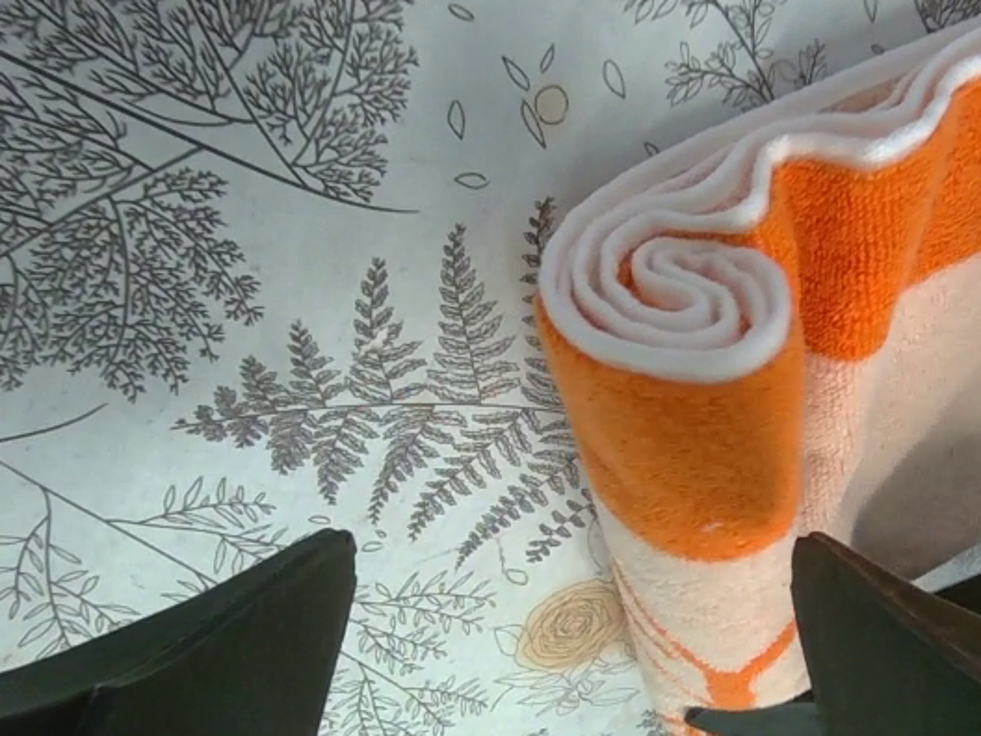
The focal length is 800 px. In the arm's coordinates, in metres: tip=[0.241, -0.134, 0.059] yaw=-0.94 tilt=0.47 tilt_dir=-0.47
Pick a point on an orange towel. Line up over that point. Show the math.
Orange towel: at (933, 285)
Going straight down, the gripper lands at: (476, 391)
Gap right in the picture ~ 0.117 m
Gap up in the picture ~ 0.014 m
Picture right, in the arm's axes = (cos(yaw), sin(yaw)) = (cos(-0.94), sin(-0.94)) = (0.590, -0.808)
Picture up, in the arm's axes = (-sin(yaw), cos(yaw)) = (0.808, 0.590)
Move = gap right * picture right + gap up * picture up = 0.117 * (0.590, -0.808) + 0.014 * (0.808, 0.590) = (0.080, -0.086) m
Target = tip + move = (0.241, -0.134) + (0.080, -0.086) = (0.321, -0.220) m
Distance to move = sqrt(0.080**2 + (-0.086)**2) = 0.117 m
Already lined up (within 0.02 m)? 0.117 >= 0.02, so no
